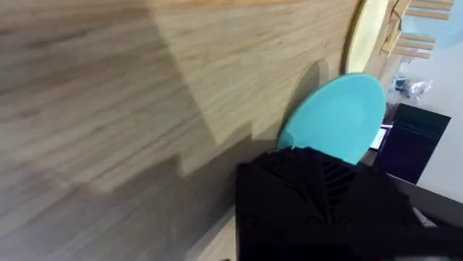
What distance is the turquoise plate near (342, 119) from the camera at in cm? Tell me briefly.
I'd estimate 19.0 centimetres.
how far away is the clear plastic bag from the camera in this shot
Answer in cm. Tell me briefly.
Looks like 216.6 centimetres.
